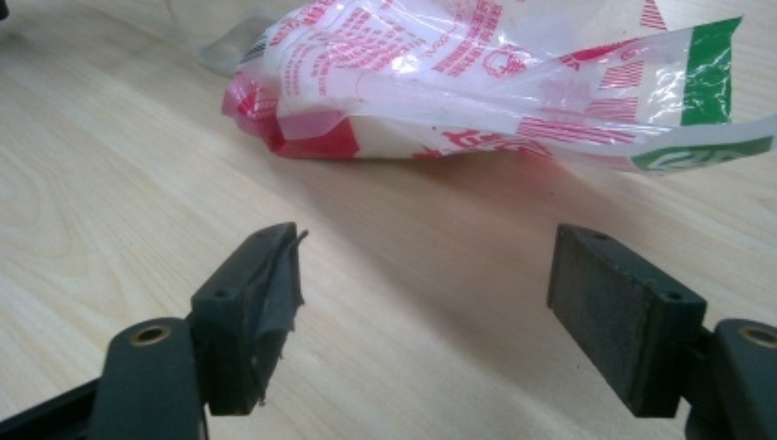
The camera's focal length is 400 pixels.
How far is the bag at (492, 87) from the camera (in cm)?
13.8
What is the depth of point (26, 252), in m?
0.171
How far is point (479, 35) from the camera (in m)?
0.155
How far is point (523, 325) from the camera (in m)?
0.142
